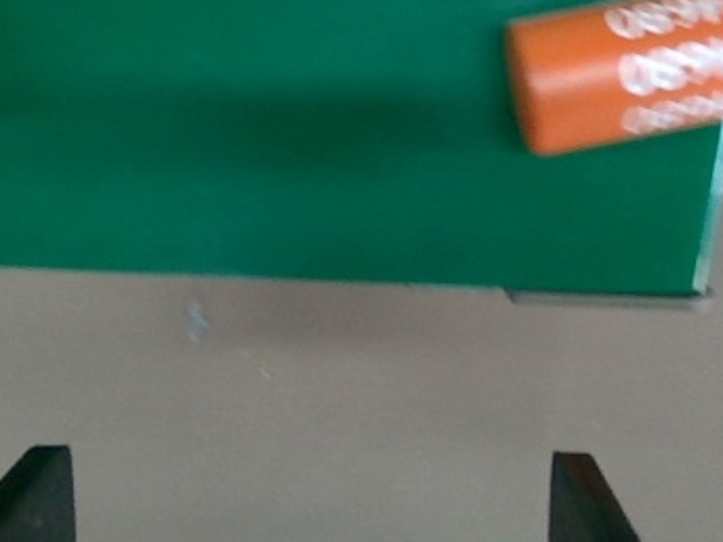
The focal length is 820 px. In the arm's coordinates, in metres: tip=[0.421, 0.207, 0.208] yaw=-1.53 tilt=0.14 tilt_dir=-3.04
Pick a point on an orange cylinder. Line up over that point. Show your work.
Orange cylinder: at (684, 57)
Going straight down, the gripper lands at: (336, 240)
Offset right in the picture ≈ 0.117 m
Offset up in the picture ≈ 0.068 m
Picture right, in the arm's axes = (cos(yaw), sin(yaw)) = (cos(-1.53), sin(-1.53)) = (0.041, -0.999)
Picture up, in the arm's axes = (-sin(yaw), cos(yaw)) = (0.999, 0.041)
Move = offset right × picture right + offset up × picture up = 0.117 × (0.041, -0.999) + 0.068 × (0.999, 0.041) = (0.073, -0.114) m
New position = tip + move = (0.421, 0.207) + (0.073, -0.114) = (0.494, 0.093) m
Distance to move = √(0.073² + (-0.114)²) = 0.135 m
Lined up to begin with (within 0.02 m)? 0.135 ≥ 0.02, so no
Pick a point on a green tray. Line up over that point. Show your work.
Green tray: at (211, 66)
Going straight down, the gripper lands at: (336, 240)
Offset right in the picture ≈ -0.041 m
Offset up in the picture ≈ 0.066 m
Picture right, in the arm's axes = (cos(yaw), sin(yaw)) = (cos(-1.53), sin(-1.53)) = (0.041, -0.999)
Picture up, in the arm's axes = (-sin(yaw), cos(yaw)) = (0.999, 0.041)
Move = offset right × picture right + offset up × picture up = -0.041 × (0.041, -0.999) + 0.066 × (0.999, 0.041) = (0.064, 0.044) m
New position = tip + move = (0.421, 0.207) + (0.064, 0.044) = (0.485, 0.251) m
Distance to move = √(0.064² + 0.044²) = 0.078 m
Lined up to begin with (within 0.02 m)? 0.078 ≥ 0.02, so no
